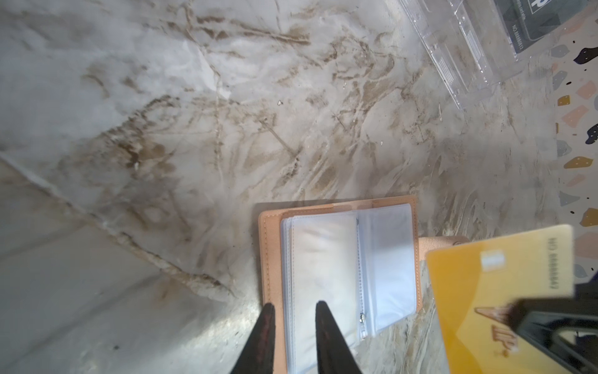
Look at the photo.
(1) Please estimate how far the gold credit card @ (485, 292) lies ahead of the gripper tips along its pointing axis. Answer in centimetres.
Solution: Still 2.7 centimetres.
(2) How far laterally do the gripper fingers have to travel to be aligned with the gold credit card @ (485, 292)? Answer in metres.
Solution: It comes to 0.116 metres right.
